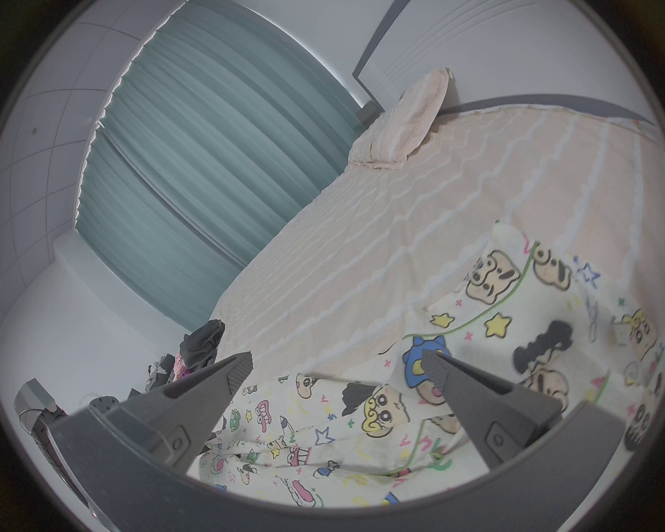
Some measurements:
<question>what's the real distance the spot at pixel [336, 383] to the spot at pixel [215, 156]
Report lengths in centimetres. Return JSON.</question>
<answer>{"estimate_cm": 171.0}</answer>
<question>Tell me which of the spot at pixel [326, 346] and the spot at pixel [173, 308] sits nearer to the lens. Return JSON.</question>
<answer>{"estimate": "spot at pixel [326, 346]"}</answer>
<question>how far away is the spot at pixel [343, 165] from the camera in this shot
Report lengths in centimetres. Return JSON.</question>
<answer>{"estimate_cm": 137.3}</answer>
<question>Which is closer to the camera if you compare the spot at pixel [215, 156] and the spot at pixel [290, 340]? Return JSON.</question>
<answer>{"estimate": "spot at pixel [290, 340]"}</answer>
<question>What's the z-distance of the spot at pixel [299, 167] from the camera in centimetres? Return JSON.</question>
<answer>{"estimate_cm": 132.2}</answer>
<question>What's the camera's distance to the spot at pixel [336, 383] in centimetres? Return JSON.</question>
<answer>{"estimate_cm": 16.6}</answer>
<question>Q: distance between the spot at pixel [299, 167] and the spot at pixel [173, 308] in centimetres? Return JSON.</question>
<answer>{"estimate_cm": 234.4}</answer>
